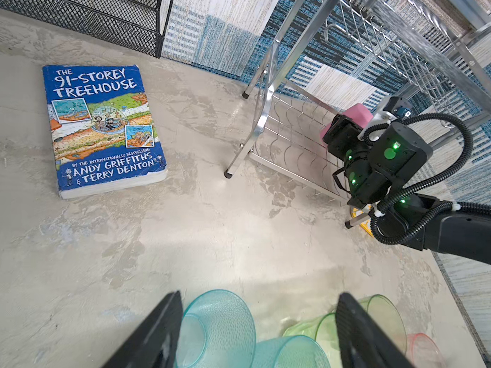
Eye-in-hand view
Operator: Sweeping a sheet leftward across the whole view, which ends up covered last: the teal cup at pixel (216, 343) or the book?
a. the book
b. the teal cup
Robot: a
Operator: With the gripper at the image centre, which of its sides is more likely to bump the book, right or left?
a. right
b. left
Robot: b
Operator: Looking from the bottom of the picture upward, is the book seen earlier than the teal cup?
a. yes
b. no
Robot: b
